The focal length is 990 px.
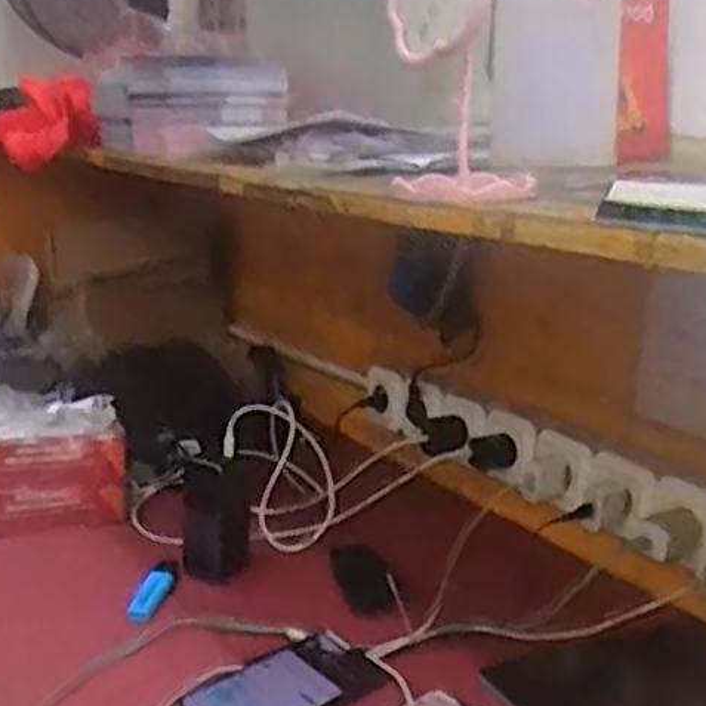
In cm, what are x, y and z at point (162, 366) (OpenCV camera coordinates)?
(-23.5, 1.6, 121.5)

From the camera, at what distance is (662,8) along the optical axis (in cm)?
93.9

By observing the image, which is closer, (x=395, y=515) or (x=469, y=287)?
(x=395, y=515)

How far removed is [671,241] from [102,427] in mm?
760

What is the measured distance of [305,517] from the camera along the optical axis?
43.43 inches

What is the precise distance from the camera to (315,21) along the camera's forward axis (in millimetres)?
1116

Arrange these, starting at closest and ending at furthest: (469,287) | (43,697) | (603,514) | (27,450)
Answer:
(43,697), (603,514), (27,450), (469,287)

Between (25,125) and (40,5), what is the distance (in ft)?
1.31

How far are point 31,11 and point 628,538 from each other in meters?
1.15

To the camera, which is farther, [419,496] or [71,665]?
[419,496]

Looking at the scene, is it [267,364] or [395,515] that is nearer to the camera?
[395,515]

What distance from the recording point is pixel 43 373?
150.0cm

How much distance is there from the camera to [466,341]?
1162mm

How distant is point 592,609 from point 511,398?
297mm

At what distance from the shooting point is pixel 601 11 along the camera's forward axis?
2.536 ft

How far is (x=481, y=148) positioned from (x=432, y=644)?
17.24 inches

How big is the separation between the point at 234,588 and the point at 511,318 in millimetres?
429

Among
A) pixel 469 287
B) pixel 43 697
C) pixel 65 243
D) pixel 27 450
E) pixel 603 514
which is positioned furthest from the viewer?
pixel 65 243

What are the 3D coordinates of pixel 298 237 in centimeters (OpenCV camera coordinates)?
(-8.3, -17.4, 148.6)

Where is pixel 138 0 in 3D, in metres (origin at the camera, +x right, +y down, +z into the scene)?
(-0.317, -0.520, 1.444)

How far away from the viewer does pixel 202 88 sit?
39.03 inches

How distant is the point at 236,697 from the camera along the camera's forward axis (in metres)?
0.79

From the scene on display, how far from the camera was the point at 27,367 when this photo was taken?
1474mm
